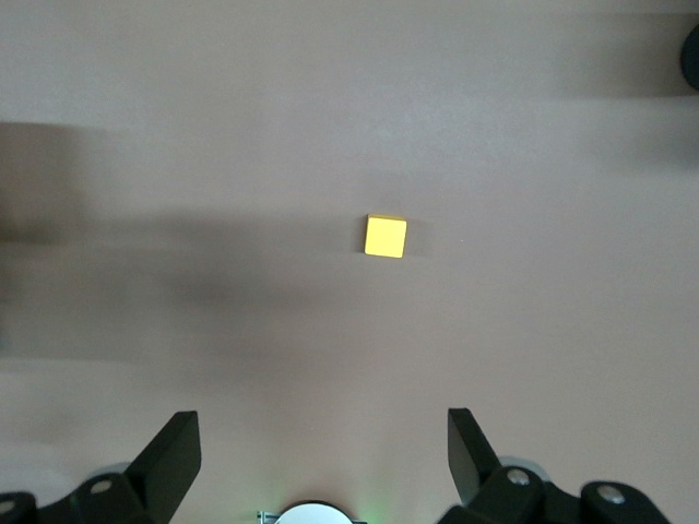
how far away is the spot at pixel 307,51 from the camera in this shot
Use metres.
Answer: 0.546
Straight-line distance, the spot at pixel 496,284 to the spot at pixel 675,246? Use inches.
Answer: 10.0
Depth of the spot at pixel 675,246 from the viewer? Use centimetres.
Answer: 58.9
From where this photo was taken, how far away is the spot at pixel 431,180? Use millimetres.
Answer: 579
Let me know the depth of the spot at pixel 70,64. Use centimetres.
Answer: 55.7
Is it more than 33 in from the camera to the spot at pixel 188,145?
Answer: Nope.
